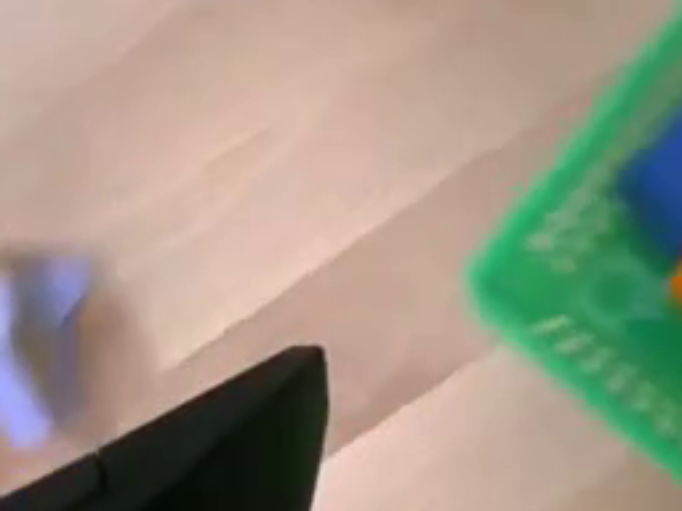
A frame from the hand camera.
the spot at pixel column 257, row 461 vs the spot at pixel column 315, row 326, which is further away The spot at pixel column 315, row 326 lies farther out.
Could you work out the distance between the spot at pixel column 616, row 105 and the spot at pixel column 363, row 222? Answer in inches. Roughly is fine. Just about 4 inches.
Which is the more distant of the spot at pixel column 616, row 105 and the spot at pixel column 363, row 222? The spot at pixel column 363, row 222, I'd say.
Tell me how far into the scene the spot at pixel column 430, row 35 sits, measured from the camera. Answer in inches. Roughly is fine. Approximately 10 inches.
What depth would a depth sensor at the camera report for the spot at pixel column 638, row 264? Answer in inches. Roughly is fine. Around 9 inches.
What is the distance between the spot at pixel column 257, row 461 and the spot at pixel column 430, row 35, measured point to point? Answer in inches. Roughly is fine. Roughly 8 inches in a straight line.
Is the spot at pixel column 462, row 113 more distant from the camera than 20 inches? no
